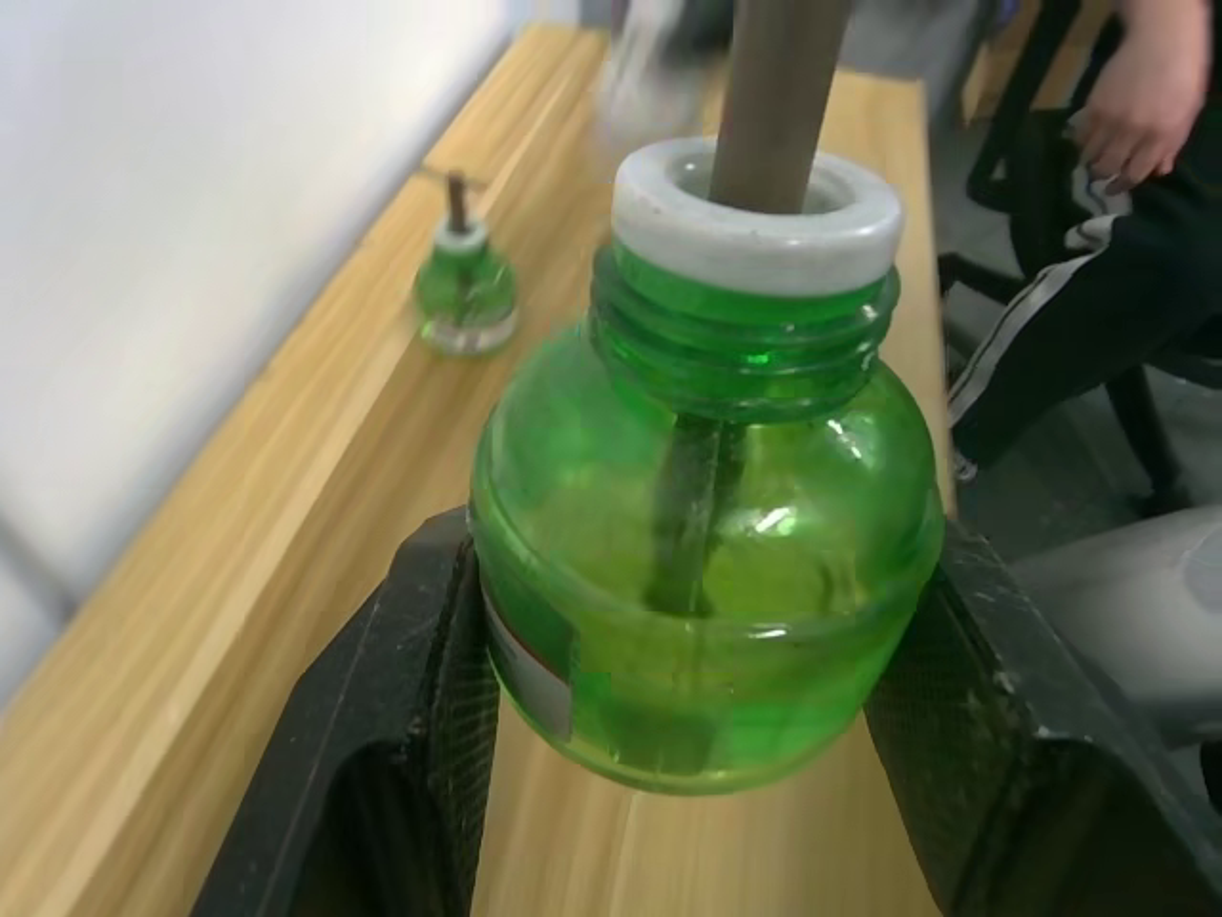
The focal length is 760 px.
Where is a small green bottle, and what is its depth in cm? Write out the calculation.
Pixel: (464, 281)
Edge pixels: (420, 267), (504, 262)
Size in pixels = √((504 - 420)² + (267 - 262)²) = 84 px
Real size ≈ 3.4 cm
Depth = focal length · real size / size in pixels = 760 · 3.4 / 84 = 30.8 cm
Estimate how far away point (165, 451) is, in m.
0.278
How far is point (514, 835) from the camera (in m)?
0.203
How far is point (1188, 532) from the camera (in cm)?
30.5
